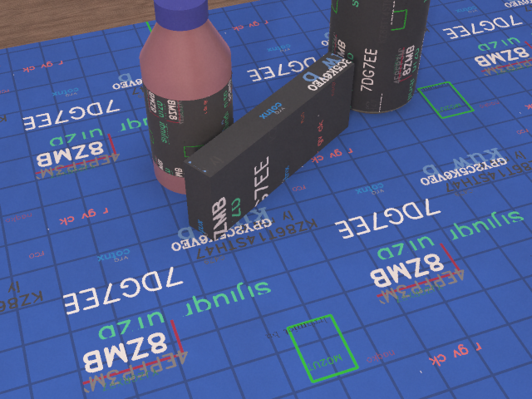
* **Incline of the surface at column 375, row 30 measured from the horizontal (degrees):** 90°
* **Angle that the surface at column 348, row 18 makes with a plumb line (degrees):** 0°
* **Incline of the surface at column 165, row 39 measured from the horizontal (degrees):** 61°
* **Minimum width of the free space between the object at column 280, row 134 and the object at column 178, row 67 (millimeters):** 8 mm
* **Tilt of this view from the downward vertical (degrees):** 45°
